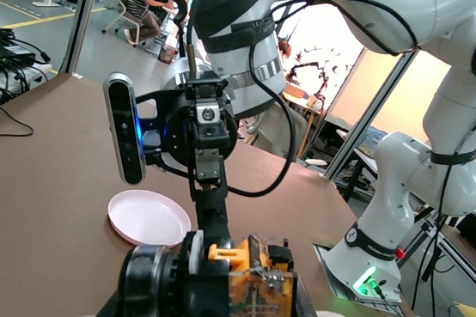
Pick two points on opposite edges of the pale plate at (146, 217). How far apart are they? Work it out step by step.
Actual size ≈ 17.9 cm
Edges: (109, 216), (189, 218)
Apparent size = √((189 - 109)² + (218 - 216)²) = 80 px
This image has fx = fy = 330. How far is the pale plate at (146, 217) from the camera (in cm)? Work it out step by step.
Distance = focal length · actual size / apparent size = 330 · 17.9 / 80 = 73.8 cm
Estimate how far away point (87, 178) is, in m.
0.77
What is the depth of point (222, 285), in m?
0.12
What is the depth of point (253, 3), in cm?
40.0
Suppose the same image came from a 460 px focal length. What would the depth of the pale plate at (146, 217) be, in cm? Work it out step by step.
Distance = focal length · actual size / apparent size = 460 · 17.9 / 80 = 102.9 cm
